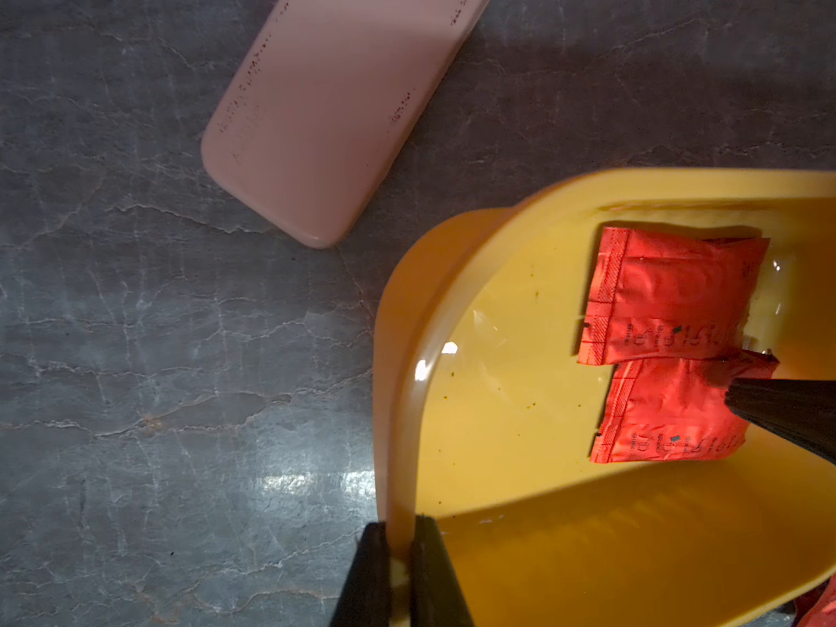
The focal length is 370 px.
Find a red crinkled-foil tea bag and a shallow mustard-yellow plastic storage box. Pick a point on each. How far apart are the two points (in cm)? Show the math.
Red crinkled-foil tea bag: at (673, 287), depth ~ 16.2 cm
Shallow mustard-yellow plastic storage box: at (622, 560), depth ~ 16.4 cm
Difference in the image plane ~ 11.5 cm
Depth difference = 16.4 - 16.2 = 0.2 cm
Total distance = sqrt(difference in the image plane**2 + depth difference**2) = sqrt(11.5**2 + 0.2**2) = 11.5 cm
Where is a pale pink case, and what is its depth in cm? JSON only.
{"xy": [339, 74], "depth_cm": 15.2}
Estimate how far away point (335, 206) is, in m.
0.16
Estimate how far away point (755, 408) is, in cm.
15.9
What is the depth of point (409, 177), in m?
0.19
